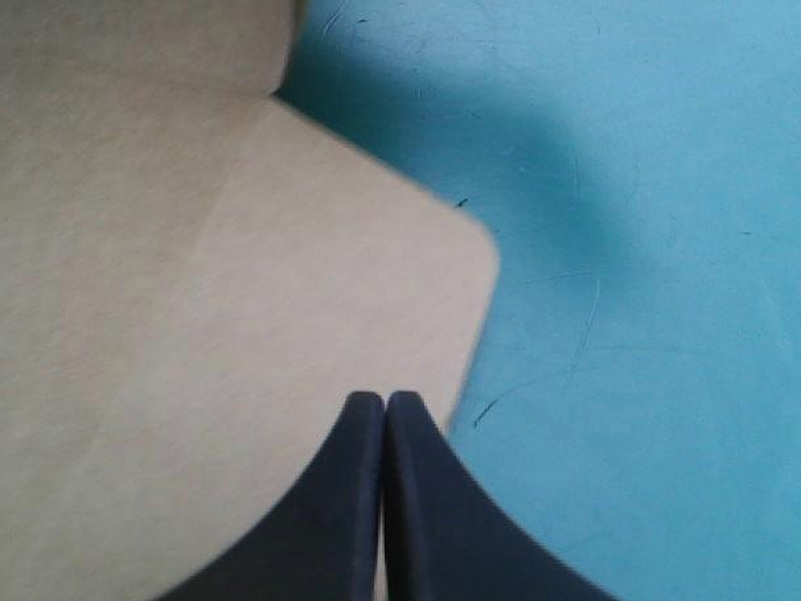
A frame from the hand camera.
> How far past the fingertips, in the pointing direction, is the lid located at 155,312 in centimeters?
11.2
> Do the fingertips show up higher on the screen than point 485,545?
yes
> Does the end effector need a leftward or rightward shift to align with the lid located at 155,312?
left
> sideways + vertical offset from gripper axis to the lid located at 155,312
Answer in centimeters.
8.1 left, 2.6 down
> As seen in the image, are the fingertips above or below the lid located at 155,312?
below
